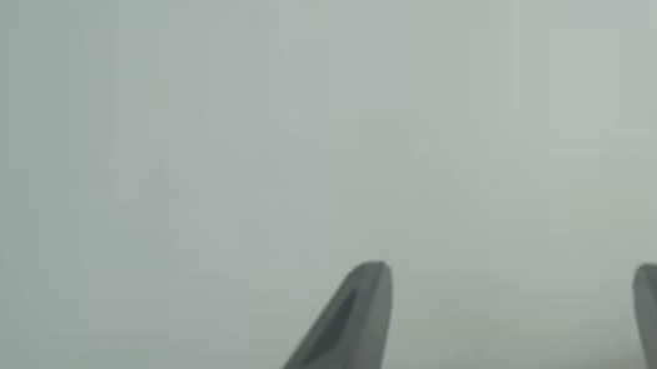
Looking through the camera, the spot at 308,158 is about 0.53 meters away.
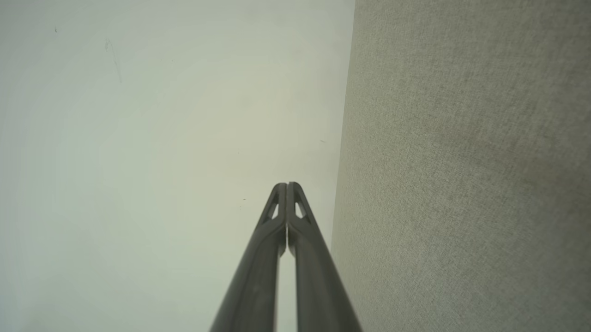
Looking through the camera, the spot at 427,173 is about 0.19 meters away.
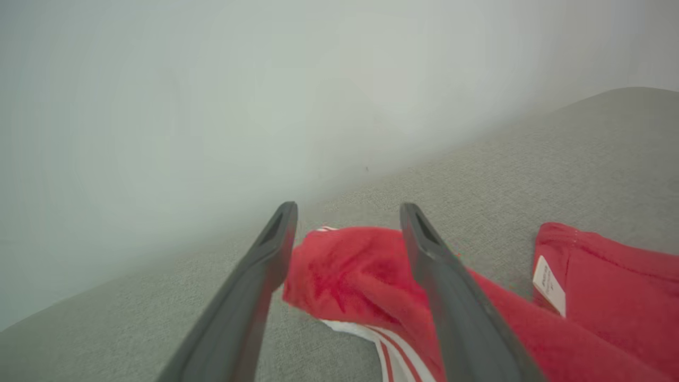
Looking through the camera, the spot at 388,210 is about 0.27 meters away.
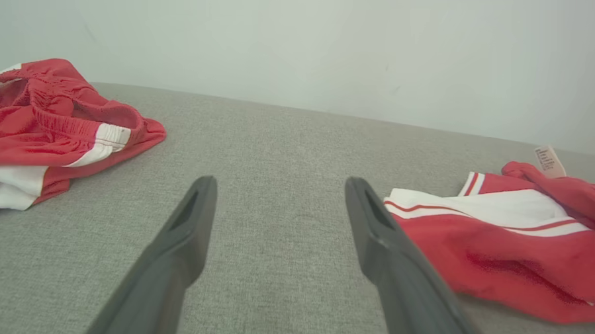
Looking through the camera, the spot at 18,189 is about 0.21 meters away.
